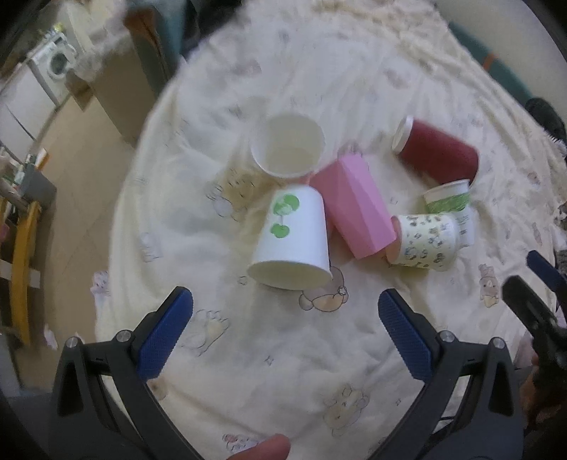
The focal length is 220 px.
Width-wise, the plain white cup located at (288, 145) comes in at 0.069 meters.
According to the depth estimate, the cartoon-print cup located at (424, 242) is 0.183 meters from the camera.
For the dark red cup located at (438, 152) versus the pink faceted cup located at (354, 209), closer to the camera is the pink faceted cup.
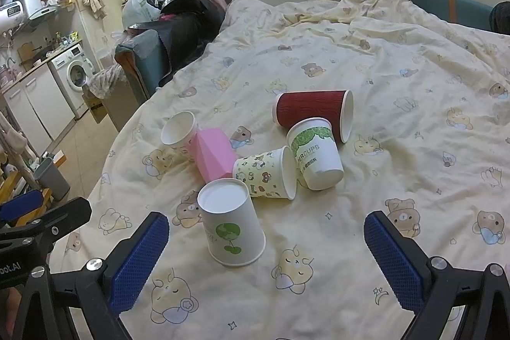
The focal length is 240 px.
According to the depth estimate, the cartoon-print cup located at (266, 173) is 0.284 meters from the camera.
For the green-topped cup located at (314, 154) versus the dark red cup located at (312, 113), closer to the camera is the green-topped cup.
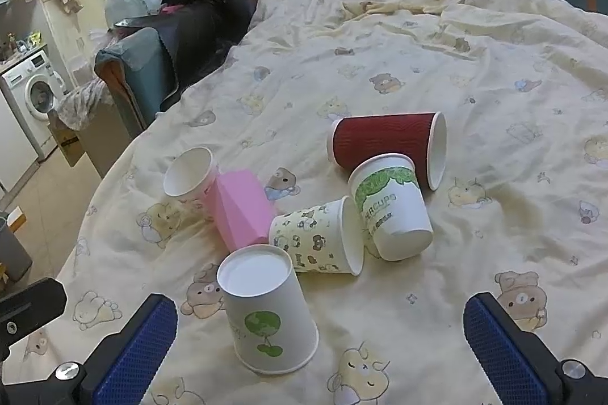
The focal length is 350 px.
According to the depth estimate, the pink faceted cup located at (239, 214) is 0.330 meters from the camera.
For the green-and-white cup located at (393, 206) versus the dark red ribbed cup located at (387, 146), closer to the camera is the green-and-white cup.
